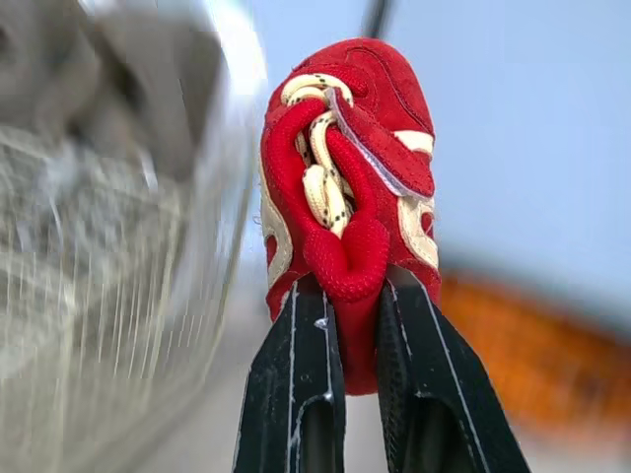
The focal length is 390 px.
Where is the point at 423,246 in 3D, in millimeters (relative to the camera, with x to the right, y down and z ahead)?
(29, 2, 101)

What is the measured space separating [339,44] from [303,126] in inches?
1.96

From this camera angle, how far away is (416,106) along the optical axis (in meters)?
0.117

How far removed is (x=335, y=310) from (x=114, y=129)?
0.242 m

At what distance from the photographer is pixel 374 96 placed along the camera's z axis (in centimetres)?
11.4

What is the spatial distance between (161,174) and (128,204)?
2.9 centimetres

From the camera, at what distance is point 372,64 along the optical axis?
12.2cm

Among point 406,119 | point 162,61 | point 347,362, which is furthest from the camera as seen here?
point 162,61

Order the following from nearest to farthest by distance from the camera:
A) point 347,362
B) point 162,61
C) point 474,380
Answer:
point 474,380 → point 347,362 → point 162,61

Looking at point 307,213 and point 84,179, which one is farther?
point 84,179

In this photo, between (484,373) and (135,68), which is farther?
(135,68)

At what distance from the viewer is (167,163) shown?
24.9cm

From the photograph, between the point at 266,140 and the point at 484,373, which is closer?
the point at 484,373

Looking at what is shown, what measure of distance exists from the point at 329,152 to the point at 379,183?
0.58 inches

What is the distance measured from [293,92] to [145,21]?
0.545 ft

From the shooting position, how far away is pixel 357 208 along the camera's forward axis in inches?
3.66

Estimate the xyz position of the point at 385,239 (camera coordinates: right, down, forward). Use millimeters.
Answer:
(16, 0, 84)

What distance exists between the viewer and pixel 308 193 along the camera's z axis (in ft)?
0.296

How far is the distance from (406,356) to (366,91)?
0.080 metres

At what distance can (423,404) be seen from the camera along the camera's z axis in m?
0.061

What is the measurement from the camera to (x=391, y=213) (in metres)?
0.096

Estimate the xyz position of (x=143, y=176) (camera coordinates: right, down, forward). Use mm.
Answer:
(-113, -42, 253)

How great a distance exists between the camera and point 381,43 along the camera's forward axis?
12.8 centimetres
